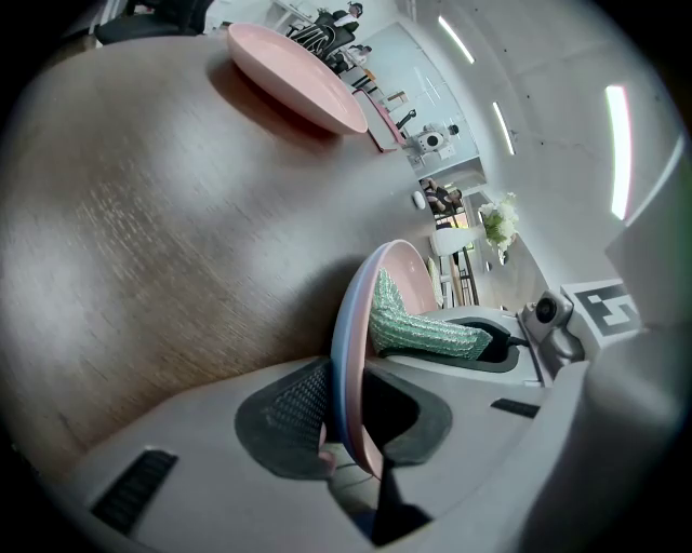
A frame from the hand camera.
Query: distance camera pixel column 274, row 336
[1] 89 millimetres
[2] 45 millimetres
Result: [1] 89 millimetres
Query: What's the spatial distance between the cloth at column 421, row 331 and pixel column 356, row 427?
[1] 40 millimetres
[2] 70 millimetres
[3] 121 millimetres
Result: [2] 70 millimetres
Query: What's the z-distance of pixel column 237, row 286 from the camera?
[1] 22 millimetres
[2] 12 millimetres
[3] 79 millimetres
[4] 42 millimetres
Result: [3] 79 millimetres
